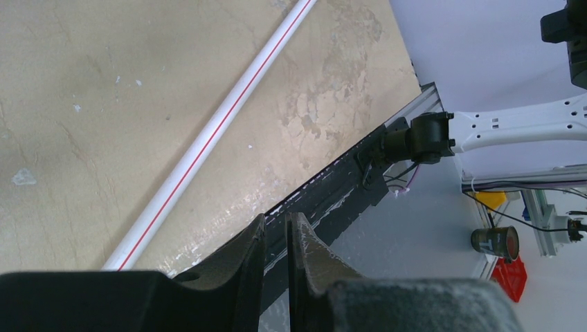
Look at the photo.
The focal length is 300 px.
From where the picture was taken, pixel (6, 140) is about 27.7 cm away.
Pixel (16, 132) is at a depth of 28.2 cm.
Between pixel (69, 261) and pixel (131, 46), the one closer to the camera is pixel (69, 261).
Pixel (465, 30) sits 67.6 cm from the camera.
From the viewpoint of this photo, pixel (468, 13) is 65.6 cm away.
Pixel (173, 35) is at a depth of 38.3 cm.
